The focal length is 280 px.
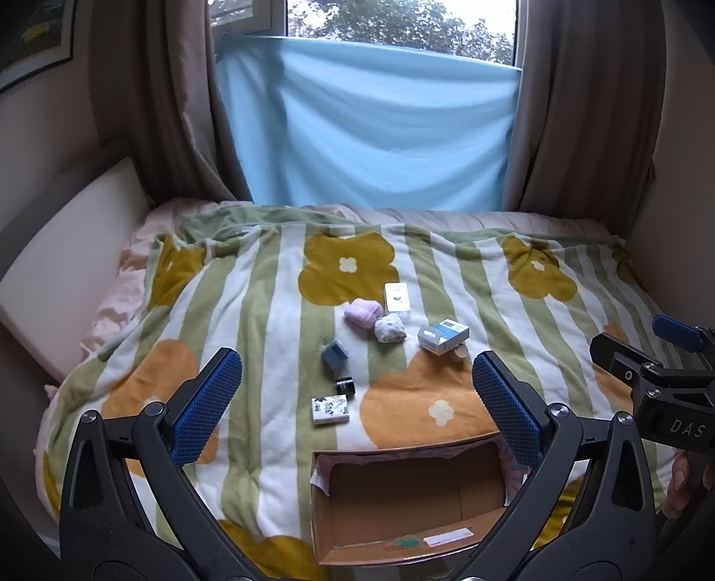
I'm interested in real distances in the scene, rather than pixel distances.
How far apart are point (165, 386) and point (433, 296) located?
0.64 m

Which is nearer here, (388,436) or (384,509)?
(384,509)

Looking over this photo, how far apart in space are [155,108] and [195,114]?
0.483 feet

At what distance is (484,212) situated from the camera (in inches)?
38.01

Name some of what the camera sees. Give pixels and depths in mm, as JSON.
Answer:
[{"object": "light blue sheet", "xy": [367, 125], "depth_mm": 864}, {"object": "grey sock roll", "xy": [390, 328], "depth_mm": 566}, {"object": "patterned white box", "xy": [329, 409], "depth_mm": 463}, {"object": "blue cube box", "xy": [334, 354], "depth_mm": 525}, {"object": "flowered blanket", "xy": [277, 322], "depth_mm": 585}, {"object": "small black jar", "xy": [345, 385], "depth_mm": 498}]

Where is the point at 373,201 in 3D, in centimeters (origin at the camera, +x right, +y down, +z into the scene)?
(6.1, -29.7, 105.9)

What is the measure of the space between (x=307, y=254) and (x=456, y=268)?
0.42m

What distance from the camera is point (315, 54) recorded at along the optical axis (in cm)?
69.5

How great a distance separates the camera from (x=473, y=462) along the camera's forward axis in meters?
0.38

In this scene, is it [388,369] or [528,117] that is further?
[528,117]

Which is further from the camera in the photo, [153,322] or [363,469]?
[153,322]

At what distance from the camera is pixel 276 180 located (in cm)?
97.3

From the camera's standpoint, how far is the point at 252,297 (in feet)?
2.04

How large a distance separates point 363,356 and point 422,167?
770mm

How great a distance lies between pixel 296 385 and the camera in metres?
0.49

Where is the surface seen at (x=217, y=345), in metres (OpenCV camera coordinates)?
(-0.304, 0.148, 0.526)

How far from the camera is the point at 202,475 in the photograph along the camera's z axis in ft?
1.04

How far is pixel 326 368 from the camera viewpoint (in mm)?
529
